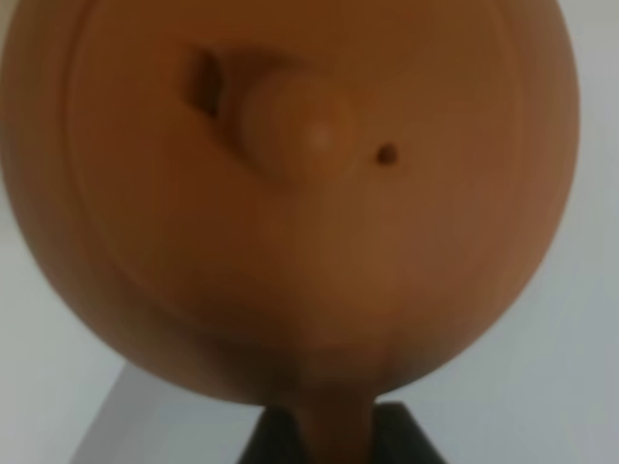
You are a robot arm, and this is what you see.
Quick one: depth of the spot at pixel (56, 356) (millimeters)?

~335 mm

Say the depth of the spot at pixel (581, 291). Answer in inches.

~15.0 in

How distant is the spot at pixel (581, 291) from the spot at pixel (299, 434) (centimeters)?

~30.7 cm

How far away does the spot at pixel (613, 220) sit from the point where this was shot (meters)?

~0.373 m

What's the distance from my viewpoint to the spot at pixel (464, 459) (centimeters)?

~40.2 cm

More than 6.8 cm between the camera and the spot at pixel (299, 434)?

Yep

